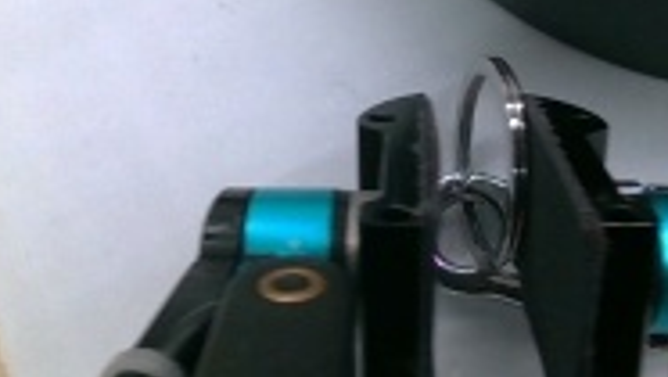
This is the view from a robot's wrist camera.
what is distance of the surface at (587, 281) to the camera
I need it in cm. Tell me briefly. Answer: The depth of the surface at (587, 281) is 7.3 centimetres.
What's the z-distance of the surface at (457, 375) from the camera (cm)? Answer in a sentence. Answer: Seen from the camera, the surface at (457, 375) lies at a depth of 11.8 centimetres.
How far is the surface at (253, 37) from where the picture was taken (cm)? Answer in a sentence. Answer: The picture puts the surface at (253, 37) at a depth of 14.3 centimetres.
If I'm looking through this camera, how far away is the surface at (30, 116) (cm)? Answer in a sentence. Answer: From the lens, the surface at (30, 116) is about 15.2 centimetres away.
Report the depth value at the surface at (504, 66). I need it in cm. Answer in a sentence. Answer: The distance from the camera to the surface at (504, 66) is 12.4 centimetres.
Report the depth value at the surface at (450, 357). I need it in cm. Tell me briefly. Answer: The depth at the surface at (450, 357) is 11.8 centimetres.
